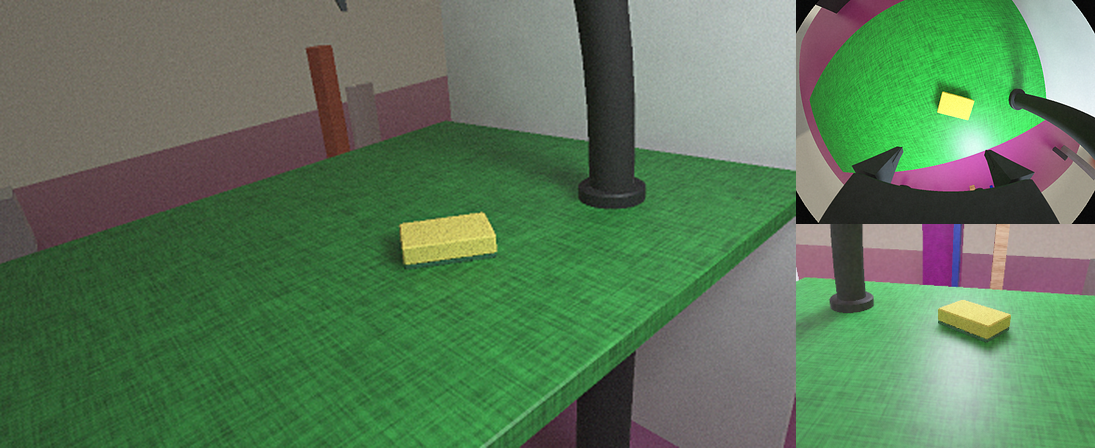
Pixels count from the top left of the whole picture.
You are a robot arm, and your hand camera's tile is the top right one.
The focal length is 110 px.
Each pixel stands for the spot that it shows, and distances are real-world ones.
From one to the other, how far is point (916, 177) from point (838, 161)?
1133 mm

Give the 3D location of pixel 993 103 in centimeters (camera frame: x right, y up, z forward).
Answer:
(18.6, 3.2, 37.8)

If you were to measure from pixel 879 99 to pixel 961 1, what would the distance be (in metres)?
0.543

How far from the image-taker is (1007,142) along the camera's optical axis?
118.7 cm

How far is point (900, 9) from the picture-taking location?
0.266 metres

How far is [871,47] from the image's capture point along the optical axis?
31.1 cm

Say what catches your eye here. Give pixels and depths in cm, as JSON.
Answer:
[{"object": "sponge", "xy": [955, 105], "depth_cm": 34.9}]

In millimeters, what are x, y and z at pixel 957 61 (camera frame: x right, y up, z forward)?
(42, 178, 338)

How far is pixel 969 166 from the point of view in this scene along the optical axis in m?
1.283

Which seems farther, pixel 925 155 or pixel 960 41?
pixel 925 155

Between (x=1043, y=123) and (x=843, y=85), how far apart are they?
7.272ft

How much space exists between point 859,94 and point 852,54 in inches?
8.26

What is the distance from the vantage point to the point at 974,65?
1.119 ft

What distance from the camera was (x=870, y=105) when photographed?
38.0 centimetres

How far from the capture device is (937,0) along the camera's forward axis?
0.259m

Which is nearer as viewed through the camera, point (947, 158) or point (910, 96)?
point (910, 96)

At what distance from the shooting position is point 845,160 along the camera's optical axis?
0.493m
